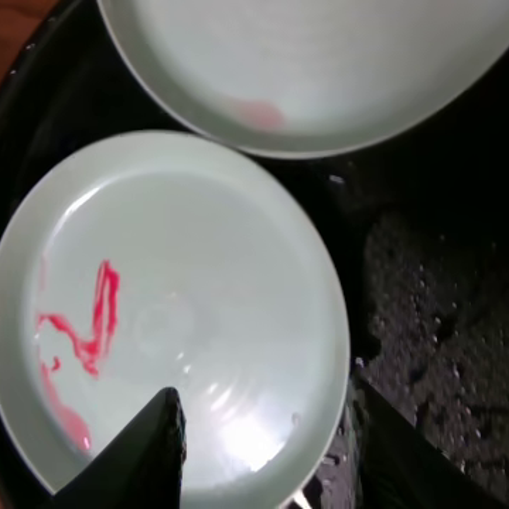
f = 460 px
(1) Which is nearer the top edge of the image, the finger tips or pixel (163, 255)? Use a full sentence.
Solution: Pixel (163, 255) is closer to the top edge than the finger tips.
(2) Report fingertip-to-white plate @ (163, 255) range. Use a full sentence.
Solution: The white plate @ (163, 255) is located 13.6 cm from the end effector's fingertips.
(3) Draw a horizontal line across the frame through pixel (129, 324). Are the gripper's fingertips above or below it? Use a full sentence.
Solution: The gripper's fingertips appear below pixel (129, 324) in the frame.
